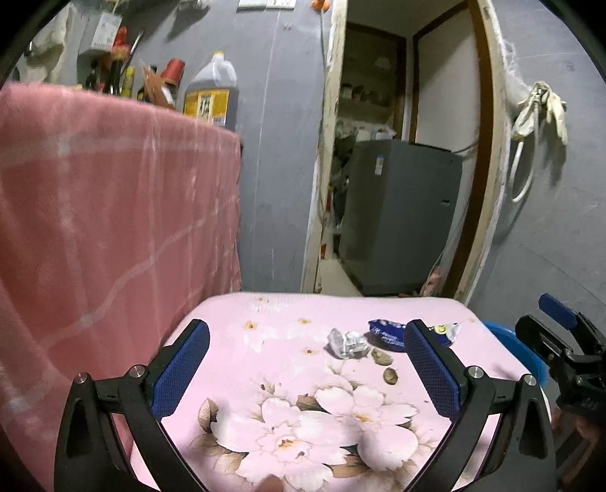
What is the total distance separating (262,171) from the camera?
0.604 m

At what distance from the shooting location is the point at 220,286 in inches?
18.24

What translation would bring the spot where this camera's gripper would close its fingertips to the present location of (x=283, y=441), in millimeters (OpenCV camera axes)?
(-16, 110, 7)

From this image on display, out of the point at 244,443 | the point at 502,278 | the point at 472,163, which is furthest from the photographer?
the point at 472,163

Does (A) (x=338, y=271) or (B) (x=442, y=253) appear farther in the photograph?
(A) (x=338, y=271)

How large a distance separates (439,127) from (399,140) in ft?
2.122

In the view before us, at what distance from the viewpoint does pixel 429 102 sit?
1268mm

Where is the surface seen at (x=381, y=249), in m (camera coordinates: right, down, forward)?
(0.394, -0.027, 1.143)

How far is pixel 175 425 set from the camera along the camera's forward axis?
0.429ft

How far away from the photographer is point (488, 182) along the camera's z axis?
0.699m

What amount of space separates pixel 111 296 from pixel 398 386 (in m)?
0.275

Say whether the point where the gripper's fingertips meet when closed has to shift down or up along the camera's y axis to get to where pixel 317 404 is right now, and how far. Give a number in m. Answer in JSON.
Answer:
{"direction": "down", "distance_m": 0.100}

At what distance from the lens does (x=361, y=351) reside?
25.2cm

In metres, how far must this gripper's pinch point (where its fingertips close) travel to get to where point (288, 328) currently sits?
0.148

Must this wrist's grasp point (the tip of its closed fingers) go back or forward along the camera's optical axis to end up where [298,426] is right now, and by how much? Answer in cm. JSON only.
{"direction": "forward", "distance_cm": 2.2}

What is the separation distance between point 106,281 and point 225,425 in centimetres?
14.3

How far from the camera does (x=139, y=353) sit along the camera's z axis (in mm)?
169

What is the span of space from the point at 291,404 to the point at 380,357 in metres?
0.123

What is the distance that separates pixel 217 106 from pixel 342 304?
1.701 feet

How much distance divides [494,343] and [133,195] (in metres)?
0.468

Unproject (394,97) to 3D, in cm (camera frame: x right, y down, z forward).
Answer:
(78.5, -137.8, 158.2)

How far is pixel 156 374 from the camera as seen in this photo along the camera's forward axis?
0.061m

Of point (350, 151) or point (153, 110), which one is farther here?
point (350, 151)

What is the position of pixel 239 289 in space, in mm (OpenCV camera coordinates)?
(-173, 92, 604)

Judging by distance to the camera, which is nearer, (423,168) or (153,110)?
(153,110)

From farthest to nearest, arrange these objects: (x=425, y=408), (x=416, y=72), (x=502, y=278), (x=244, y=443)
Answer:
(x=416, y=72), (x=502, y=278), (x=425, y=408), (x=244, y=443)

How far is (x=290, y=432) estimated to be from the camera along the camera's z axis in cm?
14.6
